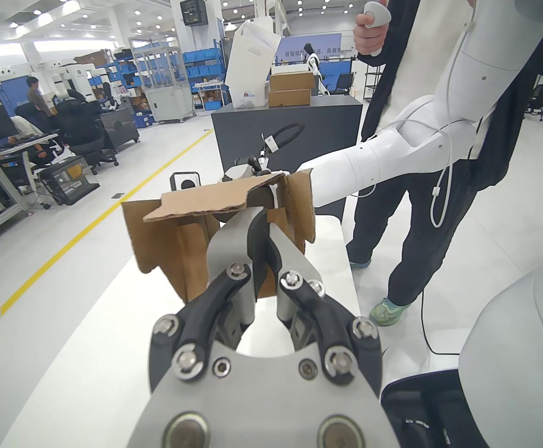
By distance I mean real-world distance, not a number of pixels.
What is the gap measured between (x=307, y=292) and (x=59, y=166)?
3.219 meters

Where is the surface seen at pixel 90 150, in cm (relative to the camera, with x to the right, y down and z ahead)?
(-267.6, -116.3, 297.8)

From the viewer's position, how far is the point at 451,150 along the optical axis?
33.9 centimetres

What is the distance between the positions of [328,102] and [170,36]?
6.653 meters

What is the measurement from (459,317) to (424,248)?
593 mm

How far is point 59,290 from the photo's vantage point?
1.308 metres

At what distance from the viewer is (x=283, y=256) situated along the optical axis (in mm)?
105

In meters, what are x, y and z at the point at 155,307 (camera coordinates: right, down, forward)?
(-0.241, 0.181, 0.442)

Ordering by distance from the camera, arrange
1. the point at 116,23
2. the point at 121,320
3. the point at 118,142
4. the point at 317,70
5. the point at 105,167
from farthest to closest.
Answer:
the point at 116,23 → the point at 317,70 → the point at 118,142 → the point at 105,167 → the point at 121,320

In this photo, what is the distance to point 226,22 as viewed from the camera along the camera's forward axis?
541.1 cm

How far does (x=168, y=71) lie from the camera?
4.917 meters

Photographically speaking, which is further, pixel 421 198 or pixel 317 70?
pixel 317 70

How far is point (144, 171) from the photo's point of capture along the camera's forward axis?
2837 millimetres

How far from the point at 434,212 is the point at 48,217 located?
327.4 cm

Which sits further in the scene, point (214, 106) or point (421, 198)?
point (214, 106)

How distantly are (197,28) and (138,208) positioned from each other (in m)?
7.697

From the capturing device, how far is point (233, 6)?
5.190 m

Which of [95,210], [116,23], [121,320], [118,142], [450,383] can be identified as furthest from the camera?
[116,23]

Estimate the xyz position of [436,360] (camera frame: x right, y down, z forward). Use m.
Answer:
(0.529, 0.414, 0.578)

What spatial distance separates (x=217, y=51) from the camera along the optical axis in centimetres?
531.5

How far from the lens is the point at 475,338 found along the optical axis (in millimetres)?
250

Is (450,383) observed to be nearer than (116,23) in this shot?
Yes

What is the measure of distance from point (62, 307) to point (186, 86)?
19.508 ft
